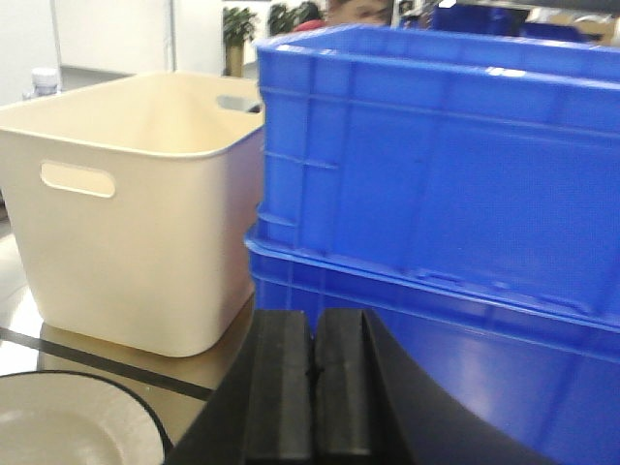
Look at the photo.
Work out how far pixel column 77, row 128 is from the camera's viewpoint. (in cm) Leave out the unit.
57.7
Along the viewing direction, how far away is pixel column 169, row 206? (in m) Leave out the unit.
0.417
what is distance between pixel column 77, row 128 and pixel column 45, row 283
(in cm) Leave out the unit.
18.9
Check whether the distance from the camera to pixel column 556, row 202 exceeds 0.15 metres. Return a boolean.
True
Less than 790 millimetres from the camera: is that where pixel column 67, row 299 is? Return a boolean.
True
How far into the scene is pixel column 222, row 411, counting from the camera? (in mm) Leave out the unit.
78
